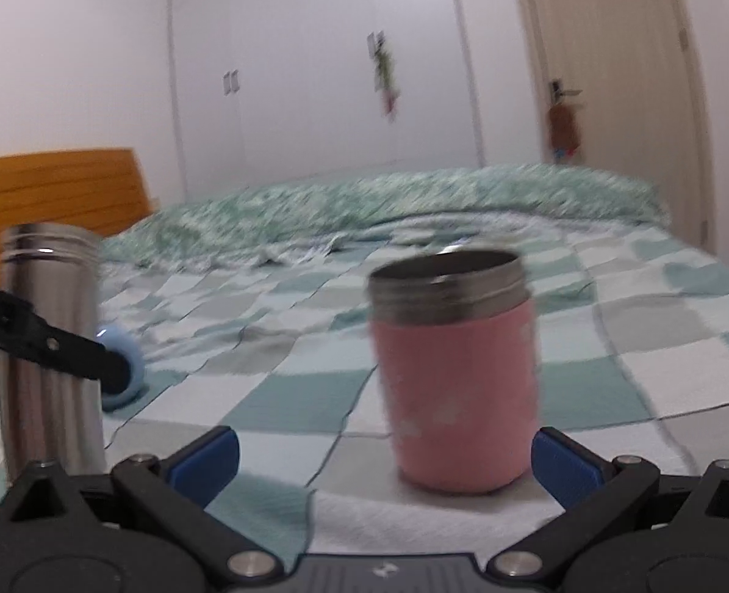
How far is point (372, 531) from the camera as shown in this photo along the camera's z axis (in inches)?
6.77

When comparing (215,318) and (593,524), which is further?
(215,318)

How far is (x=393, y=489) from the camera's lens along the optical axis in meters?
0.226

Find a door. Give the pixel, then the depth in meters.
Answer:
[600, 66], 1.821 meters

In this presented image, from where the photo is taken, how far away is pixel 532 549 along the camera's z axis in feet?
0.186

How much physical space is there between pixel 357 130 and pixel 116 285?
1.572 meters

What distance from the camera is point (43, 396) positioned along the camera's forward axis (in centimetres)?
14.5

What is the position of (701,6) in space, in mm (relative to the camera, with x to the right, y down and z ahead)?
(1643, -1502, 1442)

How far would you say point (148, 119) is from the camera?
7.531 ft

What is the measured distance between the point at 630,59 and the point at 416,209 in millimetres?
1698

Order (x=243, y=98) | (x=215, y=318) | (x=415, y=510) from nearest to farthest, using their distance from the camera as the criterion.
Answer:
(x=415, y=510)
(x=215, y=318)
(x=243, y=98)

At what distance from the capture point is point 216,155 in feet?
8.242

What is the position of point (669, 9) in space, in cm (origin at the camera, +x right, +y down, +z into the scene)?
(153.7, -153.1, 160.1)

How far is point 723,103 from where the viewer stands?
1541mm

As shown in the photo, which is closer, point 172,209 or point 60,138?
point 172,209

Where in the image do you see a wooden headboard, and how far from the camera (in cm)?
(21, 200), 142.6 cm

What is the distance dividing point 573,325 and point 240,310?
48.3 cm

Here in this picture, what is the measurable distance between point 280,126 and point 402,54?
0.766 meters

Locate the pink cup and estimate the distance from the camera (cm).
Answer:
(457, 371), 18.9 cm

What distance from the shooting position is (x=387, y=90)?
2150 mm
